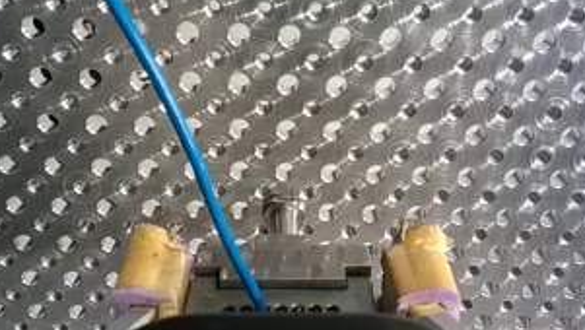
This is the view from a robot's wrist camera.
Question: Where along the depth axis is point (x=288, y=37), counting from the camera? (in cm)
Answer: About 22.9 cm

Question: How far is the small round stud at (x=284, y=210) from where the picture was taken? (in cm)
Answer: About 25.6 cm

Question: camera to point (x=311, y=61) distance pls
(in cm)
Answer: About 23.5 cm

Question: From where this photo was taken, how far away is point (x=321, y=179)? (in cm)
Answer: About 25.7 cm

